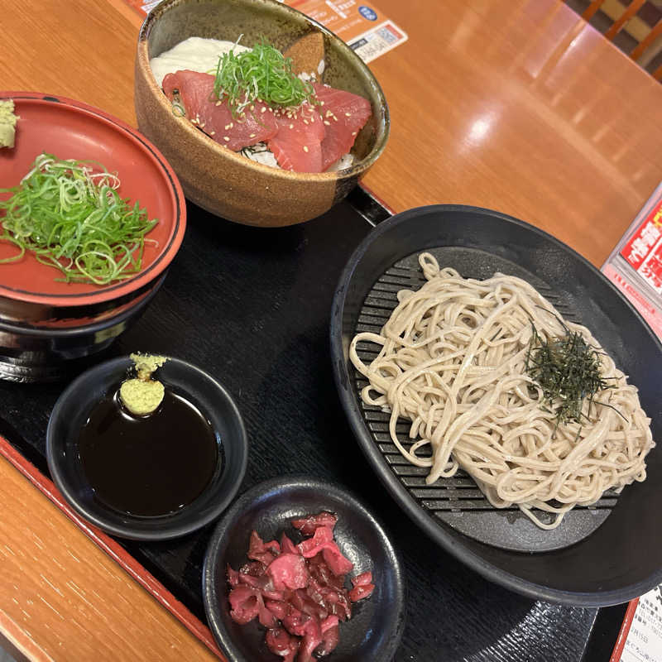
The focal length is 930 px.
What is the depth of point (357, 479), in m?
0.481
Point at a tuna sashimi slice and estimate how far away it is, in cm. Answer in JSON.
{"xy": [219, 112], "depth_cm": 48.2}
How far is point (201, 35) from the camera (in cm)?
53.3
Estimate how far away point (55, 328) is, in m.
0.395
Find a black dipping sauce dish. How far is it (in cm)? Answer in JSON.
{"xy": [147, 451], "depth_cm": 44.3}
